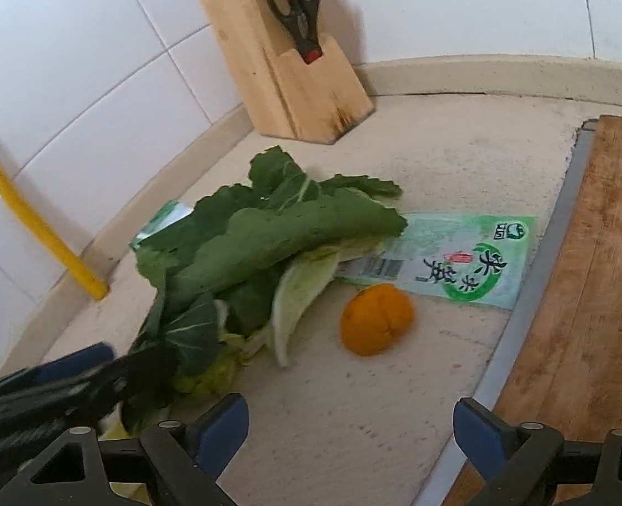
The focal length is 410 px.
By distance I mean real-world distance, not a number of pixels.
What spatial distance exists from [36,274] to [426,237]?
43.0 cm

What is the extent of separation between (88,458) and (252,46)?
1.385 feet

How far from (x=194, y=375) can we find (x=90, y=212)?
13.09 inches

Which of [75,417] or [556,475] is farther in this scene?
[75,417]

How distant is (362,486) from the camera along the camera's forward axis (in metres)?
0.172

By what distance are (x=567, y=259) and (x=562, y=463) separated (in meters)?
0.143

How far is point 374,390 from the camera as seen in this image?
209mm

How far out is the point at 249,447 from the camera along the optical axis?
21.5 cm

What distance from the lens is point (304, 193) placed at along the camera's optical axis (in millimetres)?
287

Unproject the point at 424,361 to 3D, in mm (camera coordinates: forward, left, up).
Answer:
(208, -60, -57)

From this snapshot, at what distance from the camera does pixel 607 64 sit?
28.0 centimetres

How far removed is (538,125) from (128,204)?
463 millimetres

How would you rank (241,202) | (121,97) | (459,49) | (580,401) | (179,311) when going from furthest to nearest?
1. (121,97)
2. (459,49)
3. (241,202)
4. (179,311)
5. (580,401)

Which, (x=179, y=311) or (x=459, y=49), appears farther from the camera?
(x=459, y=49)

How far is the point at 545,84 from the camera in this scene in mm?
337

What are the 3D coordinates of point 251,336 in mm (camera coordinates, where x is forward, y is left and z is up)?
(259, 38, -52)

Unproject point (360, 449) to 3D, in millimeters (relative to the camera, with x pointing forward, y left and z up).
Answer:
(188, -23, -96)

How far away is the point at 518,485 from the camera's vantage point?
0.194 ft

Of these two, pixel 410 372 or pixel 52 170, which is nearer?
pixel 410 372

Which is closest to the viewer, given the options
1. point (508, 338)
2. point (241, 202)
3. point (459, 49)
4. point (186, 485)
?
point (186, 485)

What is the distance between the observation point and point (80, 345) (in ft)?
1.273

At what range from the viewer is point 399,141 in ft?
1.262

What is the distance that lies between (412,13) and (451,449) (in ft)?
1.388
